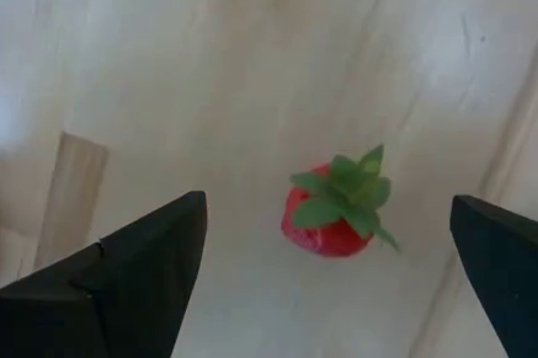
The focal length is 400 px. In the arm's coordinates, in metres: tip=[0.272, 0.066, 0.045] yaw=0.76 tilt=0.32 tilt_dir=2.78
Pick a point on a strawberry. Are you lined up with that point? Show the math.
Strawberry: pixel (335, 210)
Going straight down, the gripper lands at: (333, 198)
Error right in the image ≈ 0.001 m
Error up in the image ≈ -0.004 m
Image right, in the arm's axes = (cos(yaw), sin(yaw)) = (cos(0.76), sin(0.76)) = (0.725, 0.689)
Image up, in the arm's axes = (-sin(yaw), cos(yaw)) = (-0.689, 0.725)
Move = error right × image right + error up × image up = 0.001 × (0.725, 0.689) + (-0.004) × (-0.689, 0.725) = (0.003, -0.002) m
Target = tip + move = (0.272, 0.066) + (0.003, -0.002) = (0.275, 0.064) m
Length of the move = √(0.003² + (-0.002)²) = 0.004 m
Lined up (within 0.02 m)? 0.004 < 0.02, so yes
